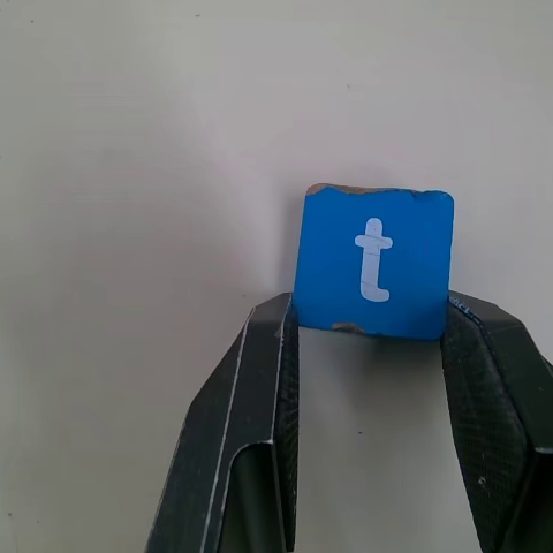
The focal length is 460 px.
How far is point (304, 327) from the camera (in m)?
0.103
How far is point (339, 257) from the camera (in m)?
0.098
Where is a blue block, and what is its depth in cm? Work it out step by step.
Pixel: (376, 247)
Edge pixels: (299, 255), (448, 266)
Size in pixels = √((448 − 299)² + (266 − 255)²) = 149 px
True size ≈ 3.2 cm
Depth = focal length × true size / size in pixels = 460 × 3.2 / 149 = 9.9 cm
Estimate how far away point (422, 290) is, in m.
0.095
